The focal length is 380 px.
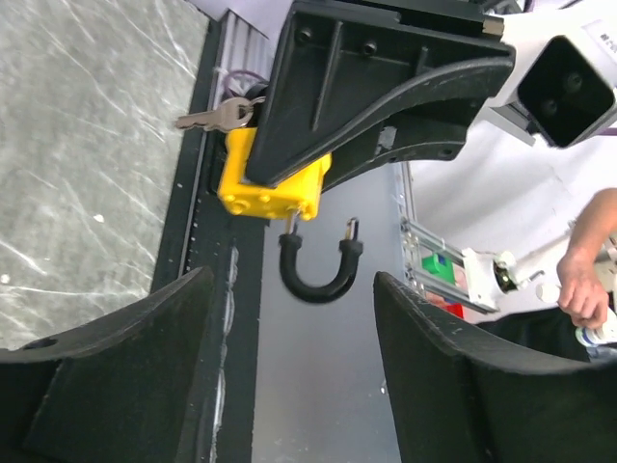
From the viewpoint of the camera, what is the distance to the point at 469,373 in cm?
6.3

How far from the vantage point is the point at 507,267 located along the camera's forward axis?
3.201ft

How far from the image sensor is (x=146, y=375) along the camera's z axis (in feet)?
0.293

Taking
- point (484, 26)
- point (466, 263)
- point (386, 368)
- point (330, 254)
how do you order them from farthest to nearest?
point (466, 263), point (330, 254), point (484, 26), point (386, 368)

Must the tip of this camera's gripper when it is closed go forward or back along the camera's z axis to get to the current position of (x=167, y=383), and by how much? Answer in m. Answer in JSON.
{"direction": "back", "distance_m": 0.047}

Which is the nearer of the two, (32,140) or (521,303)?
(32,140)

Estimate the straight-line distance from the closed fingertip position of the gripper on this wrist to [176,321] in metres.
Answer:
0.052

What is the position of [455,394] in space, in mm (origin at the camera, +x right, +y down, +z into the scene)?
(27, 29, 68)

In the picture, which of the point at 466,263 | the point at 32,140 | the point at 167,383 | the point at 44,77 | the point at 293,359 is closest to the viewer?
the point at 167,383

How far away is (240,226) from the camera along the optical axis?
0.553 m

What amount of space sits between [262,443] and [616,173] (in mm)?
1431

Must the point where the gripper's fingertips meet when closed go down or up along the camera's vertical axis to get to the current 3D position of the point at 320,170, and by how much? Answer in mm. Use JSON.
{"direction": "up", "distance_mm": 47}

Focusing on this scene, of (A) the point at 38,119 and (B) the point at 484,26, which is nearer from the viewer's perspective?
(B) the point at 484,26

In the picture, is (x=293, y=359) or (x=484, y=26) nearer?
(x=484, y=26)

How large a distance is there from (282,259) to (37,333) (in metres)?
0.321

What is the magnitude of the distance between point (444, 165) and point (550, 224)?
2.066ft

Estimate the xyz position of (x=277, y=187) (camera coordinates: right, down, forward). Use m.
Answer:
(-0.013, -0.020, 0.163)

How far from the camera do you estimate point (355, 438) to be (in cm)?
58.0

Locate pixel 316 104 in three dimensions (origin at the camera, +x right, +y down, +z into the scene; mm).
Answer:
(4, -56, 164)

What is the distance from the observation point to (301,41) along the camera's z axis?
170 millimetres

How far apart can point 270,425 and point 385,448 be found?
24.6cm

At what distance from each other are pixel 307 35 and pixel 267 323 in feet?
1.400

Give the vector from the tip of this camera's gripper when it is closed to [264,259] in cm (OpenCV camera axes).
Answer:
(-5.8, 2.1, 41.6)

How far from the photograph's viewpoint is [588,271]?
2.050 ft

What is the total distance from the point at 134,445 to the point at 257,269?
467 millimetres

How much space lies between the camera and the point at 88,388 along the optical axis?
0.216ft

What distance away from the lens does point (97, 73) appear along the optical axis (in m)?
0.475
